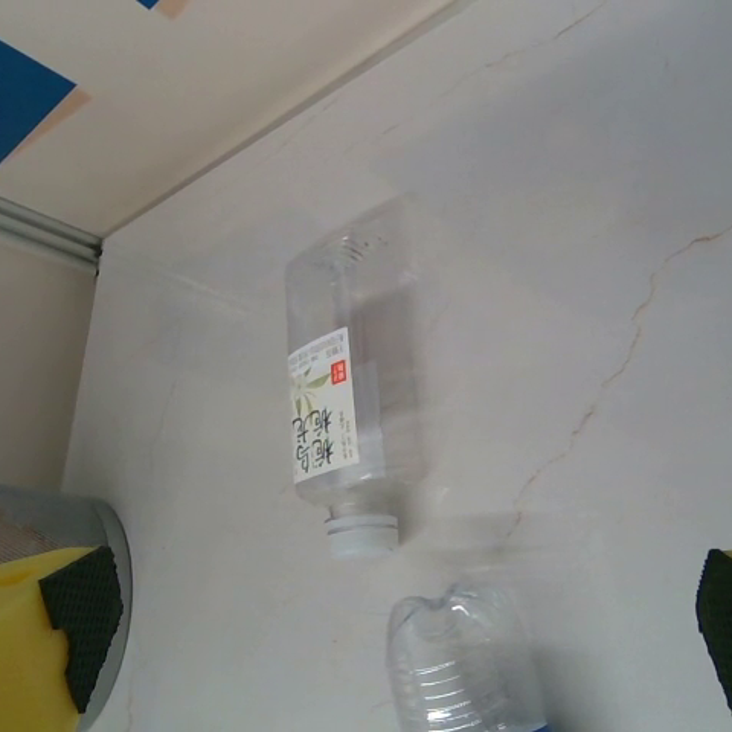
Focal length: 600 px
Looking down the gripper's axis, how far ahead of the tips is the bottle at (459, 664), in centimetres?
10.7
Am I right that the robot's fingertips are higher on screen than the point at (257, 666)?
yes
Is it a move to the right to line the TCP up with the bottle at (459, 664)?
yes
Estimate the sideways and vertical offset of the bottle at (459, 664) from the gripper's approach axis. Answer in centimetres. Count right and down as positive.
2.3, 16.3
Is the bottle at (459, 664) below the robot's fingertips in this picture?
yes
